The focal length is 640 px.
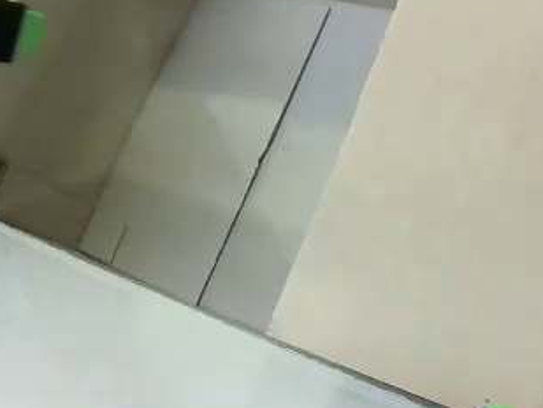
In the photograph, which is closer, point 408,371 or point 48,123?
point 408,371

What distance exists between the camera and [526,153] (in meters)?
0.251

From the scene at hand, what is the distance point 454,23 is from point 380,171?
8.0 cm

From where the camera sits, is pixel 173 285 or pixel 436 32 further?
pixel 173 285

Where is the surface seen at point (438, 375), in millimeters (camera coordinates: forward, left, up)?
(231, -64, -64)

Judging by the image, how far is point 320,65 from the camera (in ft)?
1.525

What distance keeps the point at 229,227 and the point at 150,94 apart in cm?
14.6

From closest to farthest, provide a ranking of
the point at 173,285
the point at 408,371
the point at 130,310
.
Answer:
1. the point at 408,371
2. the point at 130,310
3. the point at 173,285

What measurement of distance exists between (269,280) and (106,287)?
122 millimetres

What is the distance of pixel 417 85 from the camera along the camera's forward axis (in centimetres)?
27.2

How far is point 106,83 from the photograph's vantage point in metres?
0.472

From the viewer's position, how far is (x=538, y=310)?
0.230 m

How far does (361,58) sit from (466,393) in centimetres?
28.3

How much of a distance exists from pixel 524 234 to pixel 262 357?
0.431ft

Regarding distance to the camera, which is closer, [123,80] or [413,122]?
[413,122]

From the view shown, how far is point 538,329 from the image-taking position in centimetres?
22.7

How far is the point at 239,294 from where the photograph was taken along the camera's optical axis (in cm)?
42.7

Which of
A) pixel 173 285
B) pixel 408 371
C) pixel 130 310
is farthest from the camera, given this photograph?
pixel 173 285

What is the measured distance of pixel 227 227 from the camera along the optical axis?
1.488ft

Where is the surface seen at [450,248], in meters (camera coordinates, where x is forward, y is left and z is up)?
(0.247, -0.071, -0.017)

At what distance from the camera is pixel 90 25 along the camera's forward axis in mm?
428

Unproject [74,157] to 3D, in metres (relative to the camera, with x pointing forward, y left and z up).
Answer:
(0.466, 0.147, 0.036)

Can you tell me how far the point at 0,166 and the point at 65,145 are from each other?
0.064 metres
